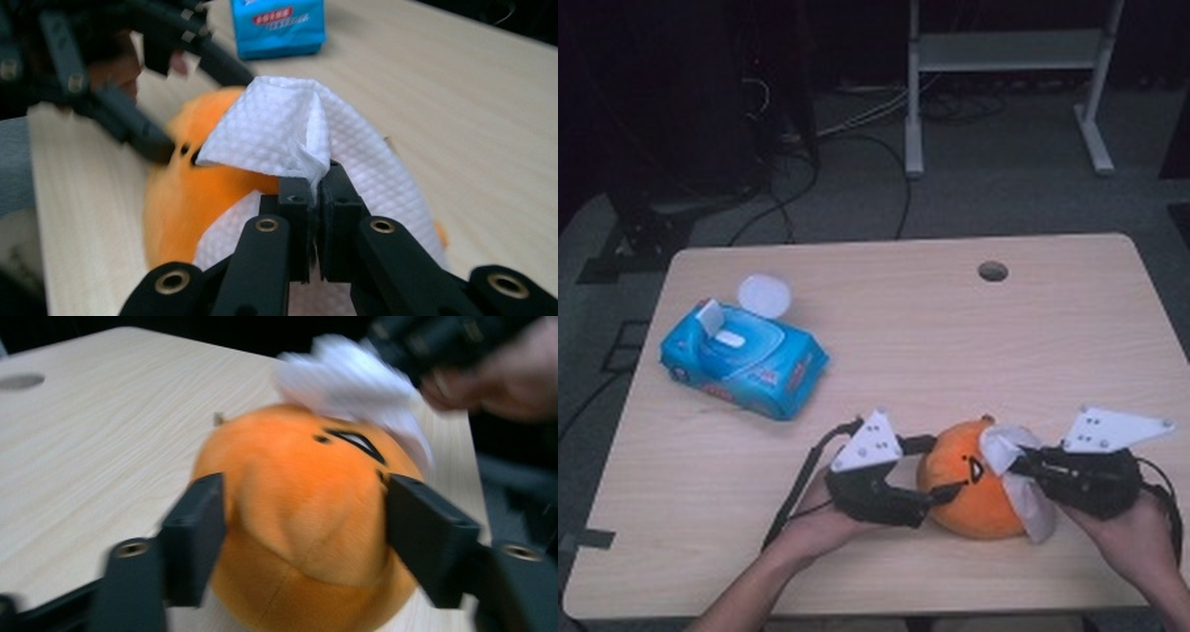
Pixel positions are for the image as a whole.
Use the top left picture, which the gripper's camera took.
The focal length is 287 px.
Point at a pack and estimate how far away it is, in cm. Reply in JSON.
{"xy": [277, 26], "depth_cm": 34.1}
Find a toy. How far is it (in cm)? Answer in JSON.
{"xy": [199, 198], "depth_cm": 10.1}
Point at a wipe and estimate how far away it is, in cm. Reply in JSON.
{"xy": [290, 132], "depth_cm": 9.3}
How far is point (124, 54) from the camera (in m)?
0.179
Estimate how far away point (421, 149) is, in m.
0.255
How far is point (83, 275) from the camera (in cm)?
18.1
